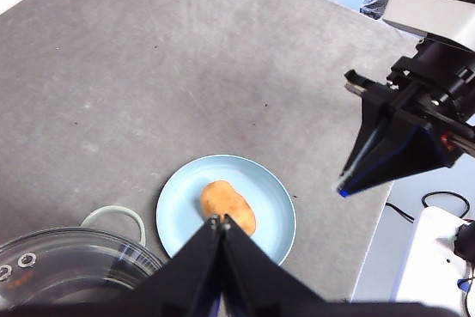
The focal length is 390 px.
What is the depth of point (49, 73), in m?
0.693
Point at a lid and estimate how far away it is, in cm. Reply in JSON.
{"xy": [43, 286], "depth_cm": 39.9}
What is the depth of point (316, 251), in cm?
56.6
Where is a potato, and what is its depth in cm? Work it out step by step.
Pixel: (228, 205)
Edge pixels: (201, 193), (254, 215)
Apparent span = sqrt((254 - 201)^2 + (215 - 193)^2) = 57 px
Real span: about 7.9 cm
Depth = focal length * real span / apparent span = 390 * 7.9 / 57 = 54.1 cm
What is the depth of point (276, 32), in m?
0.823
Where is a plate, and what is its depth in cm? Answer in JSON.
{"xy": [270, 209], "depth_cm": 58.3}
